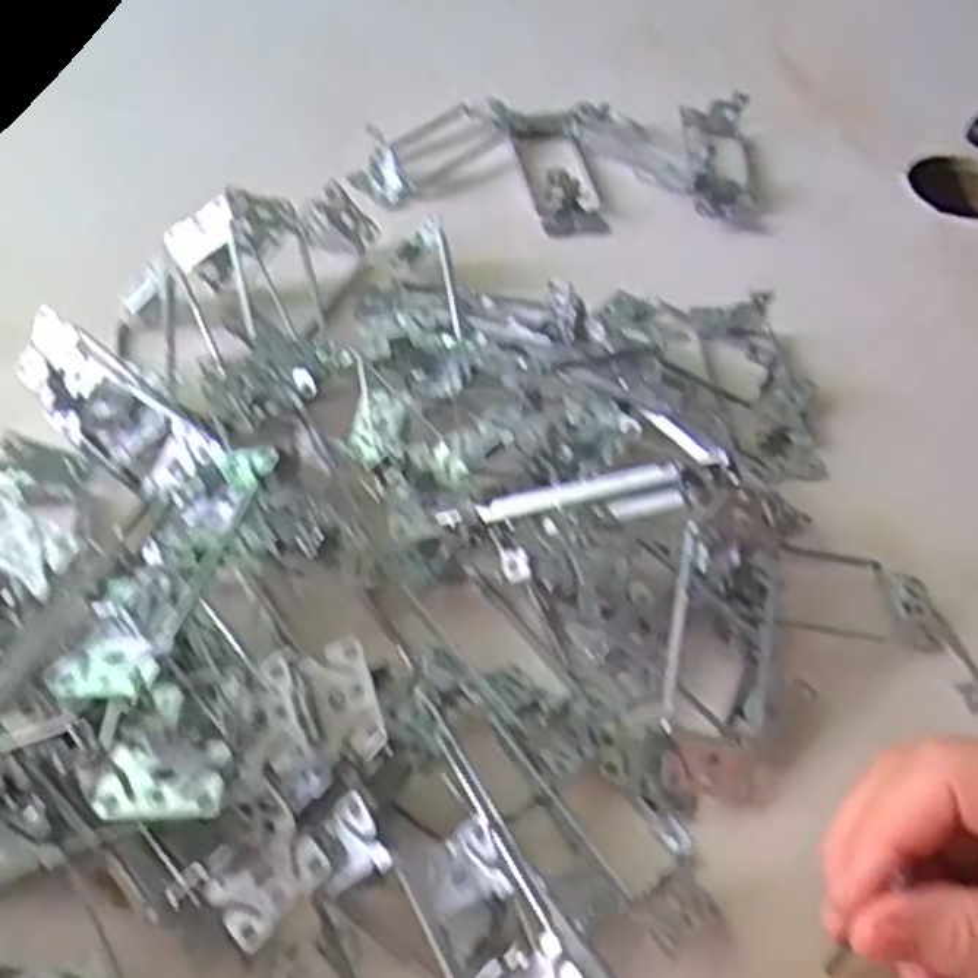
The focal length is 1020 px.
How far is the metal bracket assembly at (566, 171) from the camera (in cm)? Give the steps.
Edges: (348, 179), (756, 165)
Actual size ~ 21.7 cm
Size in the image = sqrt((756 - 348)**2 + (179 - 165)**2) = 408 px
Depth = focal length * actual size / size in the image = 1020 * 21.7 / 408 = 54.2 cm
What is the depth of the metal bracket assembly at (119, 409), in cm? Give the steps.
Edges: (36, 312), (222, 455)
Actual size ~ 9.2 cm
Size in the image = sqrt((222 - 36)**2 + (455 - 312)**2) = 235 px
Depth = focal length * actual size / size in the image = 1020 * 9.2 / 235 = 39.9 cm
